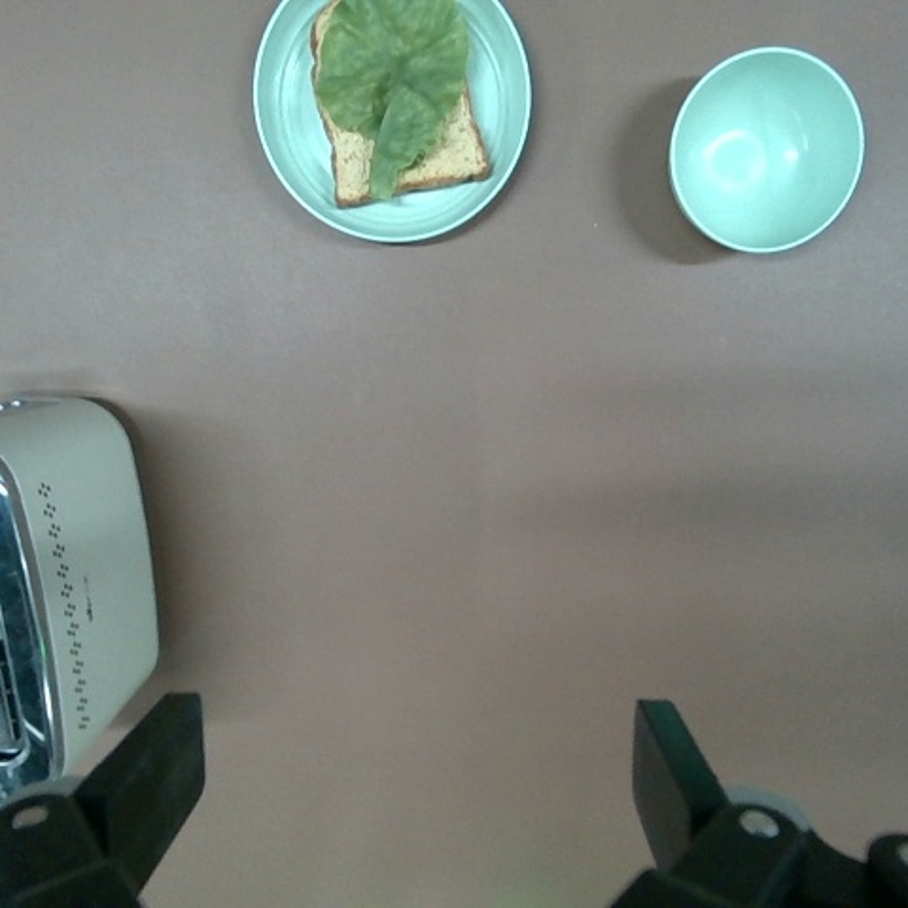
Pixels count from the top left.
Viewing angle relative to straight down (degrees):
11°
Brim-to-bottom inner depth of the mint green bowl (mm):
42 mm
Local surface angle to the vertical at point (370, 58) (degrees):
87°
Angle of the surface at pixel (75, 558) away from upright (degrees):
1°
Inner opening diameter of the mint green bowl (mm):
124 mm
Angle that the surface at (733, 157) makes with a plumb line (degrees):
87°
